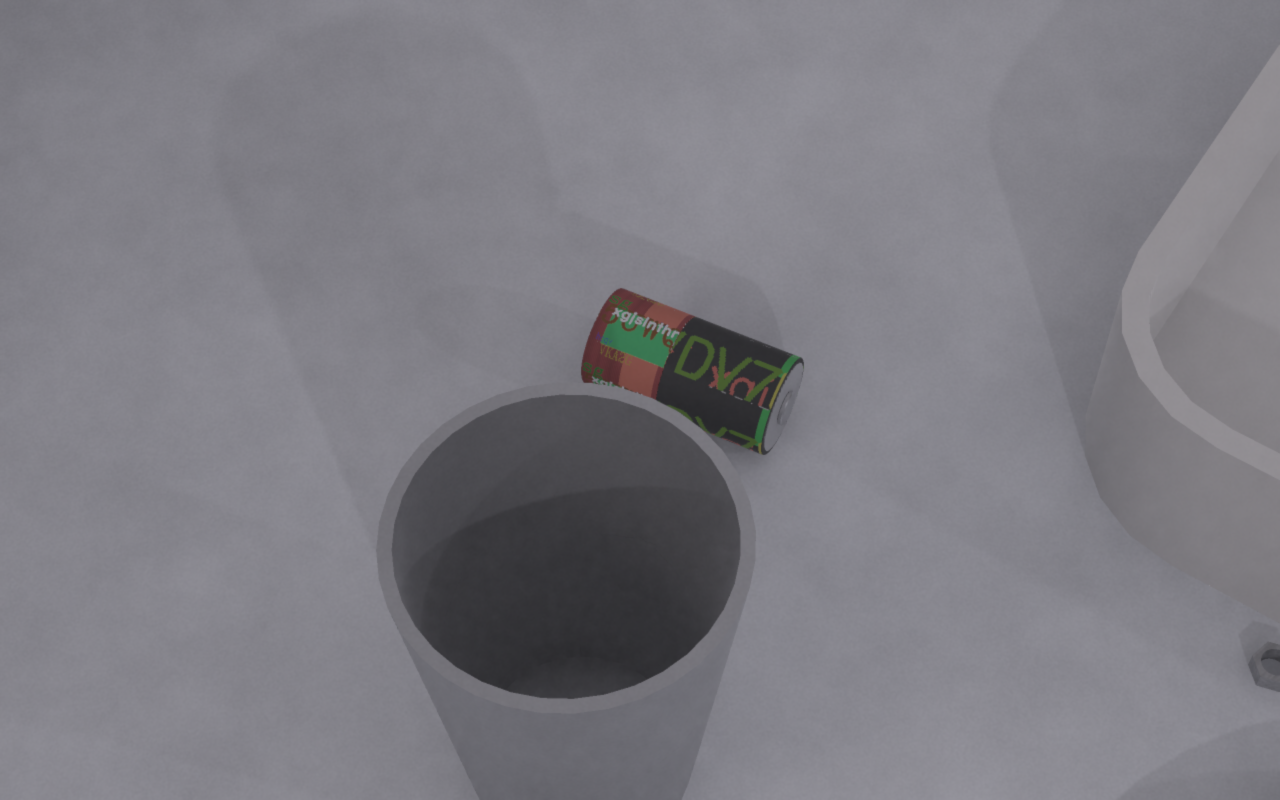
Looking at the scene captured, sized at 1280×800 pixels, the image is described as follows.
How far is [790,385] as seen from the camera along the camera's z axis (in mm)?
556

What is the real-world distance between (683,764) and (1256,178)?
0.240 meters

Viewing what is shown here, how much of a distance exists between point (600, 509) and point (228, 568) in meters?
0.113

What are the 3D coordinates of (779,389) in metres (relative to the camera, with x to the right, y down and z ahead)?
(0.034, -0.003, 0.547)

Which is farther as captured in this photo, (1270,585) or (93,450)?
(93,450)

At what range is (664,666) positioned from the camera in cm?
51.7

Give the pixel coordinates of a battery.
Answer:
(694, 369)

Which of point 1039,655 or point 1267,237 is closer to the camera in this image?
point 1039,655

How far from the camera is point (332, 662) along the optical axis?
536 mm

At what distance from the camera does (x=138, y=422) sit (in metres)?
0.573

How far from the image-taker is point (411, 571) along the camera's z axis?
1.491 feet

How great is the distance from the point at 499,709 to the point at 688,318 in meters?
0.163

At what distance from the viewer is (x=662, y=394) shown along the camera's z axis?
0.556 metres

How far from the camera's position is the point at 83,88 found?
634mm

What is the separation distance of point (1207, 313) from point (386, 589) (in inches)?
10.04

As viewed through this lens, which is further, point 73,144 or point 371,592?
point 73,144

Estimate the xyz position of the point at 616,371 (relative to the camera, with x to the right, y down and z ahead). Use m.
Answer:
(-0.006, -0.007, 0.558)

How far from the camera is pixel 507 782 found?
0.467m
